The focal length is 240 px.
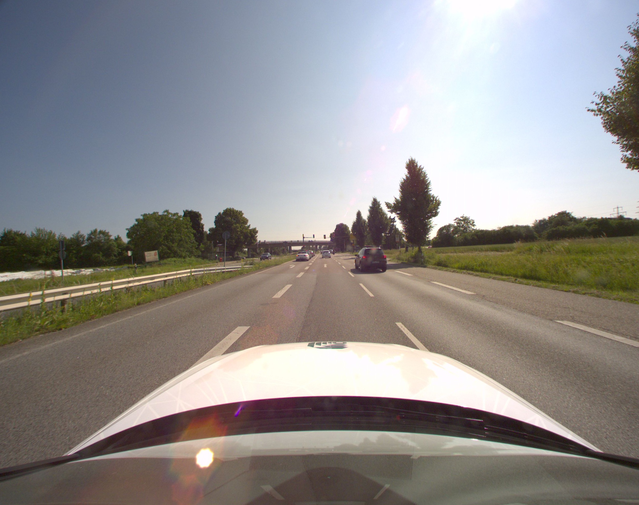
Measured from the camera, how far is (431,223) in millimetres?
27205

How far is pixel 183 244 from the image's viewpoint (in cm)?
4788

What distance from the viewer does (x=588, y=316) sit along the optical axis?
5.16m

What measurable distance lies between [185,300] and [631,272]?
15.2 m

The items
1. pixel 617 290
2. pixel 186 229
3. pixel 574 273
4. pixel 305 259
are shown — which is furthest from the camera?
pixel 186 229

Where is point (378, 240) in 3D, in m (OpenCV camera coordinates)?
(10.54, -2.04, 46.60)

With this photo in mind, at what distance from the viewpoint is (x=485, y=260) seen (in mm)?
15913

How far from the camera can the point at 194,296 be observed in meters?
8.51

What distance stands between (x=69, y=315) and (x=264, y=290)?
5.32 metres

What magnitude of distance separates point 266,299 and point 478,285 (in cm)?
832

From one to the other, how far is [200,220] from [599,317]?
65825mm

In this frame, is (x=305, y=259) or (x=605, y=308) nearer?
(x=605, y=308)

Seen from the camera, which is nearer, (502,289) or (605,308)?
(605,308)

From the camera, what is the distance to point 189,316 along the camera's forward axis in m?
5.87

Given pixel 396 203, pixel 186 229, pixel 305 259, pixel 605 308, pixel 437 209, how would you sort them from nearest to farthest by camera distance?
pixel 605 308 < pixel 437 209 < pixel 396 203 < pixel 305 259 < pixel 186 229

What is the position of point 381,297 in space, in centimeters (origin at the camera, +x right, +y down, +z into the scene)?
(185, 146, 770)

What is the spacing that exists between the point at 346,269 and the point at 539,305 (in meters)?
13.3

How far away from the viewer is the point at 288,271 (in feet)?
61.2

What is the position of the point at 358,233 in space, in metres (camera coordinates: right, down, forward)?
(9.26, -4.64, 64.79)

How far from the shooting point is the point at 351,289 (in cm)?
933

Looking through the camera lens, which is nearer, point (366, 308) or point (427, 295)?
point (366, 308)

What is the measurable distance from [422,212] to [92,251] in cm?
9370

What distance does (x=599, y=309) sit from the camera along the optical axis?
572cm
